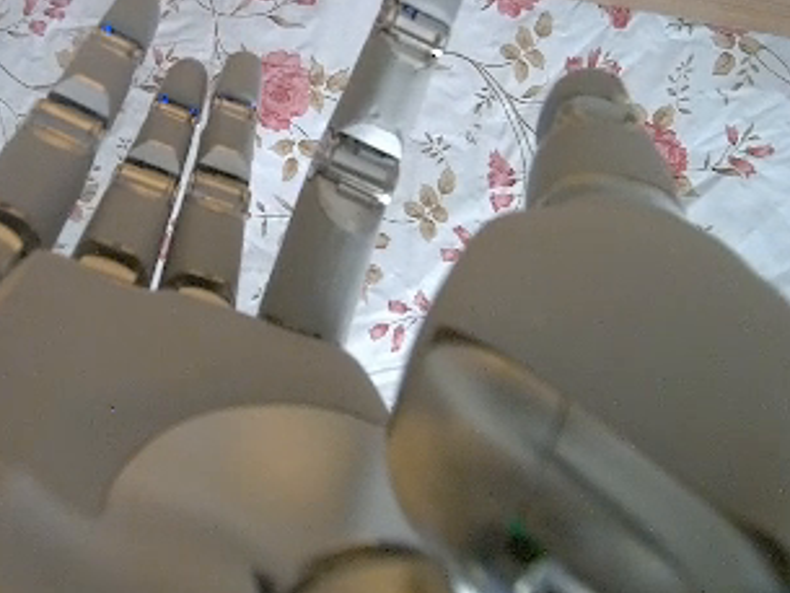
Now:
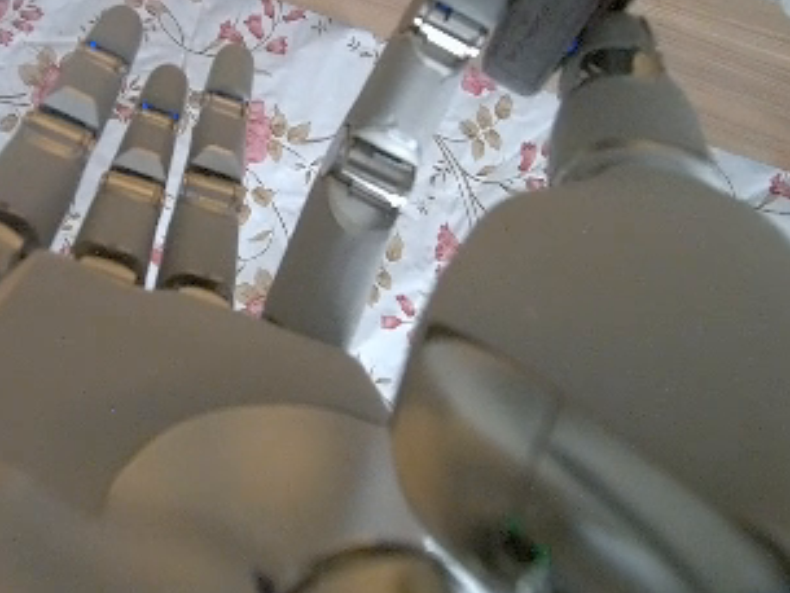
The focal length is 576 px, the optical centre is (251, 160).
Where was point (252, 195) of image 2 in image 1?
[298, 148]
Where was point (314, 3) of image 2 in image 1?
out of view
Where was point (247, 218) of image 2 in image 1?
[296, 171]
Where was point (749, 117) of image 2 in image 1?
out of view
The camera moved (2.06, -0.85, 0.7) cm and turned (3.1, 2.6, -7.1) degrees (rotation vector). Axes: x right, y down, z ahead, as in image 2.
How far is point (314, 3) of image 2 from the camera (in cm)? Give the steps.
Match in image 1: out of view, so can't triangulate
Depth ≈ 59.5 cm
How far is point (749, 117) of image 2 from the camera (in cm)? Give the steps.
Match in image 1: out of view, so can't triangulate
Depth ≈ 51.7 cm
